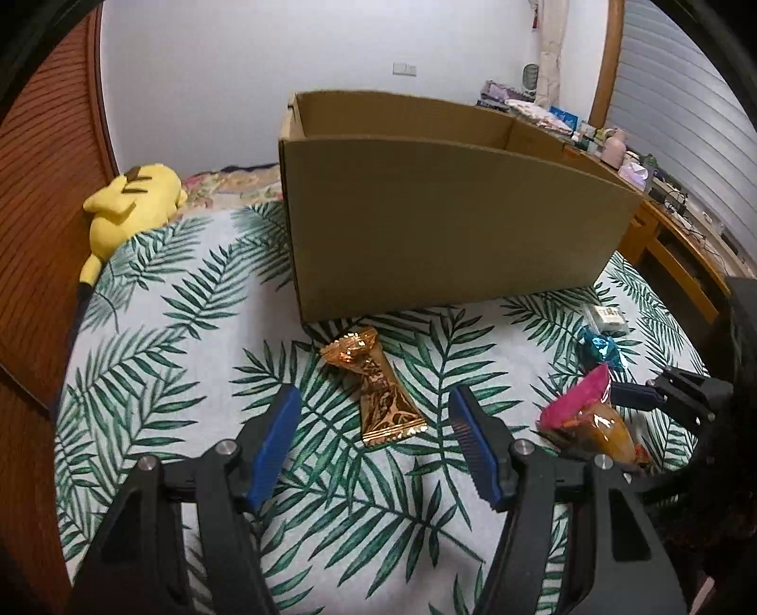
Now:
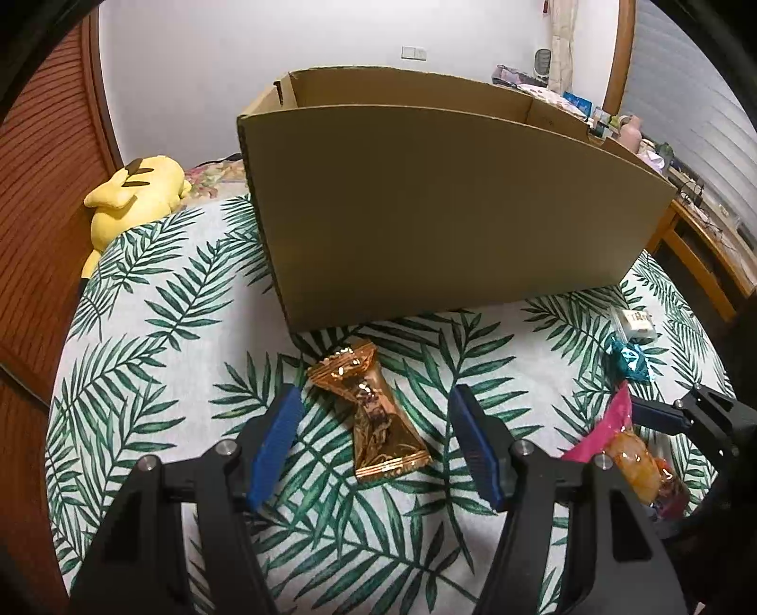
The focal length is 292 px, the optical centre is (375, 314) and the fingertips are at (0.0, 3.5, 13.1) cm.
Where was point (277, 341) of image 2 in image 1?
[291, 330]
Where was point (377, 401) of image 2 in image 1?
[380, 373]
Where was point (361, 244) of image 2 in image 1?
[368, 248]
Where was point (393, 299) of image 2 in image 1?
[392, 296]
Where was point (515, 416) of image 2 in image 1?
[497, 392]
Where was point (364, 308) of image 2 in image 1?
[367, 302]
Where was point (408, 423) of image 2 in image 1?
[406, 394]
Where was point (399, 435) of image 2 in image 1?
[399, 404]
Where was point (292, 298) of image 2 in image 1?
[307, 293]
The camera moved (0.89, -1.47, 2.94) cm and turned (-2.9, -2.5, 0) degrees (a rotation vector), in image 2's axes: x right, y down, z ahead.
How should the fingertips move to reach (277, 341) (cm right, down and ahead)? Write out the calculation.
In image 1: (291, 330)
Lens distortion: small
With the camera's turn undone = (291, 330) rotated by (2.9, 2.5, 0) degrees = (305, 315)
Shift in x = 305 - 277 = 28 px
Pixels from centre = 305 - 375 = -70 px
Depth = (focal length * move right - pixels from centre * move ahead) / shift = (292 * 0.89 - (-70) * 2.94) / 28 = (259.88 - (-205.8)) / 28 = 465.68 / 28 = 16.6 cm
Right of the camera ≈ -5.8 cm
Down from the camera ≈ 1.6 cm
From the fingertips = (right, down, depth) - fingertips = (-5.8, 1.6, 16.6) - (0.0, 3.5, 13.1) = (-5.8, -1.9, 3.5) cm
Between the fingers? no
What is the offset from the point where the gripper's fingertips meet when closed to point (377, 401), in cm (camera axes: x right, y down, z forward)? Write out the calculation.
In image 1: (380, 373)
Lens distortion: small
With the camera's turn undone = (380, 373) rotated by (2.9, 2.5, 0) degrees = (393, 358)
Shift in y = 358 - 401 = -43 px
Pixels from centre = 358 - 314 = 44 px
Depth = (focal length * move down - pixels from centre * move ahead) / shift = (292 * (-1.47) - 44 * 2.94) / (-43) = (-429.24 - 129.36) / (-43) = -558.6 / (-43) = 13.0 cm
Right of the camera = (x - centre x) * depth / focal length = (377 - 375) * 13.0 / 292 = 0.1 cm
Down from the camera = (y - centre y) * depth / focal length = (401 - 314) * 13.0 / 292 = 3.9 cm
From the fingertips = (right, down, depth) - fingertips = (0.1, 3.9, 13.0) - (0.0, 3.5, 13.1) = (0.1, 0.4, -0.1) cm
Between the fingers? yes
